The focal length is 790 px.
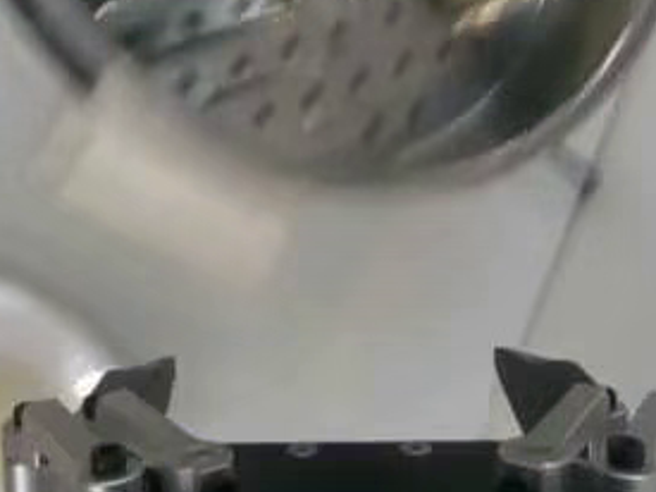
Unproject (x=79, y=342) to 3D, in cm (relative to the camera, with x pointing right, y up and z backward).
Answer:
(-13.2, -5.1, -41.9)

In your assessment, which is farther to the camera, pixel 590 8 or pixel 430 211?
pixel 430 211

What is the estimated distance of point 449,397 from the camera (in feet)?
1.813

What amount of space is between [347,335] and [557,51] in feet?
0.798

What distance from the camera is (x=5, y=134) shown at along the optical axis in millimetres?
419

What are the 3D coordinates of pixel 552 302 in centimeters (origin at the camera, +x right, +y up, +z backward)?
(16.2, -4.0, -58.0)

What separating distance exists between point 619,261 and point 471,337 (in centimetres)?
14.0

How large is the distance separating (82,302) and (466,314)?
259 millimetres

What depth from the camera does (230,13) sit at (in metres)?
0.318

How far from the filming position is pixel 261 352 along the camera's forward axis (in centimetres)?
49.3

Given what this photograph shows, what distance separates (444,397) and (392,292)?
8.5cm

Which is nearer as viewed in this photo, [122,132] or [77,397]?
[122,132]

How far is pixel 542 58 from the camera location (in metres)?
0.344

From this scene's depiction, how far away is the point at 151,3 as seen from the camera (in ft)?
0.993

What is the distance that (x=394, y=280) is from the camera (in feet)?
1.729

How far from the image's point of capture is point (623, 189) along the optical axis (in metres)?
0.600

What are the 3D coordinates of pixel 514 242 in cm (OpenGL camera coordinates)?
(13.2, 0.3, -56.3)

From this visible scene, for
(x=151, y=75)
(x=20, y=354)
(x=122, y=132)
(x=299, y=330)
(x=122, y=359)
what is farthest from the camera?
(x=299, y=330)

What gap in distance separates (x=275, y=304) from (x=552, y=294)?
21.3 cm

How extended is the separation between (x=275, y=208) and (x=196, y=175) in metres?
0.032

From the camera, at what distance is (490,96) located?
36.0cm

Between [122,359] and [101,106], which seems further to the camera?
[122,359]

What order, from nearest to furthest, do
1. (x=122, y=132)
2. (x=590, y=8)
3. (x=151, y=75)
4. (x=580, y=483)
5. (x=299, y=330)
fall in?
1. (x=580, y=483)
2. (x=122, y=132)
3. (x=151, y=75)
4. (x=590, y=8)
5. (x=299, y=330)
